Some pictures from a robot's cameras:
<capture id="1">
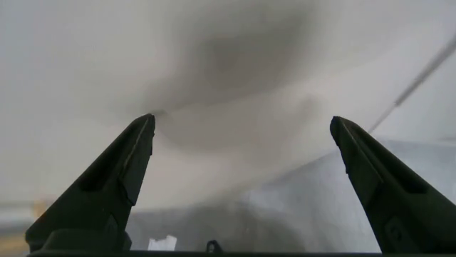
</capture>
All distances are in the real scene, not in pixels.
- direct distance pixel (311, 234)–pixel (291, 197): 108 millimeters
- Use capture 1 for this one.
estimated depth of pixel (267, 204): 706 millimeters
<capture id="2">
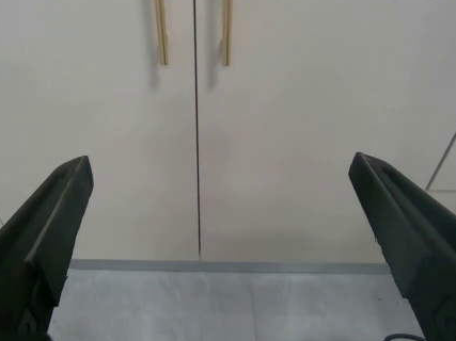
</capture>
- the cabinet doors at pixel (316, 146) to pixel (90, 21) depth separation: 142 millimeters
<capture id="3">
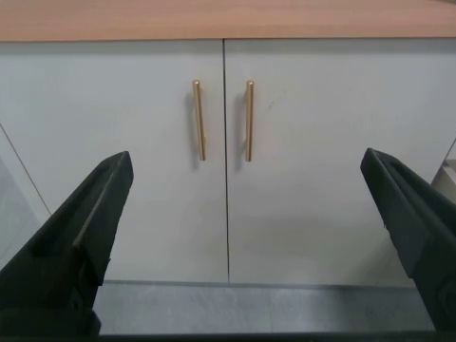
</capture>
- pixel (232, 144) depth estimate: 573 millimeters
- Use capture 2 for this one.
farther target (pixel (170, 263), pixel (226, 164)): Pixel (170, 263)
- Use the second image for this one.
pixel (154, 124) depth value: 549 millimeters
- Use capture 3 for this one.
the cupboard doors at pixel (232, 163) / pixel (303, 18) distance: 273 millimeters
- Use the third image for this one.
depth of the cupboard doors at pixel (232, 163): 599 millimeters
